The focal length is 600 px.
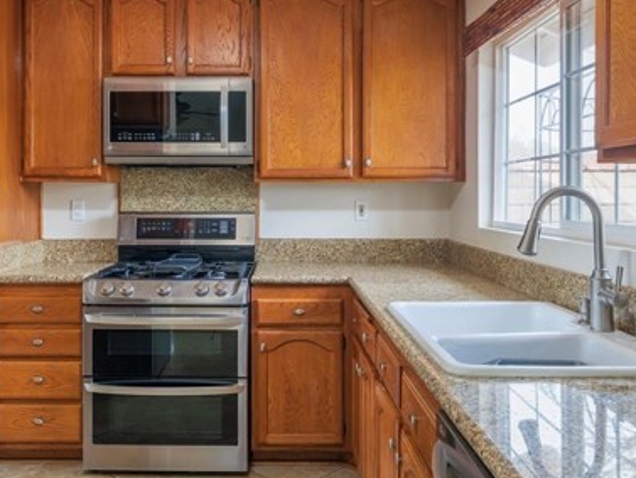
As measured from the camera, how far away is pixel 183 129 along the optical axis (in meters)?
2.87

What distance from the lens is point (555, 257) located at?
1.93m

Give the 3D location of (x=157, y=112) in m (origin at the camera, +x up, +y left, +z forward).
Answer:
(0.60, 0.76, 2.87)

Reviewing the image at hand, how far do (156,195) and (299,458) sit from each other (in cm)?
153

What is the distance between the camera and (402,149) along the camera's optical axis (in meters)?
2.92

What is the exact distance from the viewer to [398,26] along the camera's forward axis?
2.91m

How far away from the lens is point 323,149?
292 centimetres

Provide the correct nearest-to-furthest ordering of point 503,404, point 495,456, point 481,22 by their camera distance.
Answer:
point 495,456
point 503,404
point 481,22

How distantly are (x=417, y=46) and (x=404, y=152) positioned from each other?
513 mm

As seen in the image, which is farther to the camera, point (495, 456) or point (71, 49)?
point (71, 49)

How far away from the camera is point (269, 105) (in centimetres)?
291

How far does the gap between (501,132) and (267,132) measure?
3.59 feet

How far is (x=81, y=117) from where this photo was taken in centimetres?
293

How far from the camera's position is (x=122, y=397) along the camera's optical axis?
2.62 meters

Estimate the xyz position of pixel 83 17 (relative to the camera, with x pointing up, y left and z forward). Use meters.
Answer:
(1.06, 1.12, 2.94)

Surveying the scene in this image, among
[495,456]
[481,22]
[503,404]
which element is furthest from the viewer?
[481,22]

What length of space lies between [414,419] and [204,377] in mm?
1420

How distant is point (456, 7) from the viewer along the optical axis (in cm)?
290

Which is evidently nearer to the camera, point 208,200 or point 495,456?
point 495,456

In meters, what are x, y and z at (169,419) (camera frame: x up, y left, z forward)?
(-0.79, 0.65, 2.61)

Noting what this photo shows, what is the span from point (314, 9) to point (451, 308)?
1734mm

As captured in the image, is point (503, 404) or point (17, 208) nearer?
point (503, 404)

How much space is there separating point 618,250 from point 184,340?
5.82 feet
